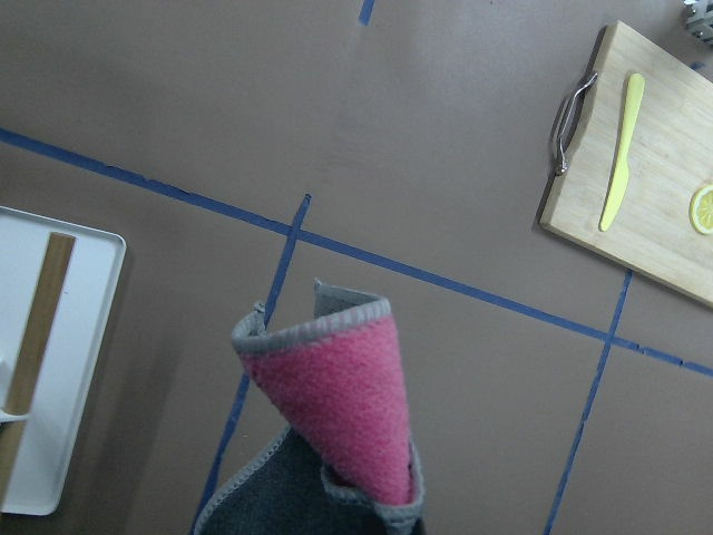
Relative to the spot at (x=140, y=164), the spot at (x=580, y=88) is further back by 13 centimetres.
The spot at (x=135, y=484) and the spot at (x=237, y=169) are 29 centimetres apart.
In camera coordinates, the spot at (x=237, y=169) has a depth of 46 centimetres.
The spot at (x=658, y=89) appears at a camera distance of 58 centimetres.
